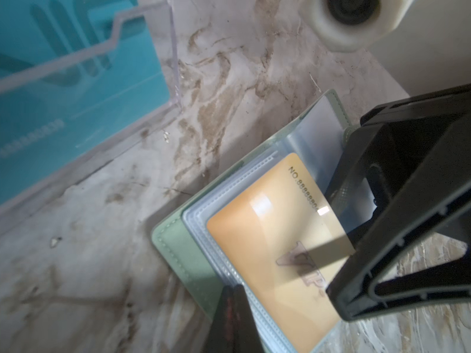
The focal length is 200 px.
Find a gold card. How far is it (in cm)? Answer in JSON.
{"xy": [278, 219], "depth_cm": 9.2}
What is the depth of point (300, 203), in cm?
9.4
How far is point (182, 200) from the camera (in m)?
0.10
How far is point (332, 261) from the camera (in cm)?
9.6
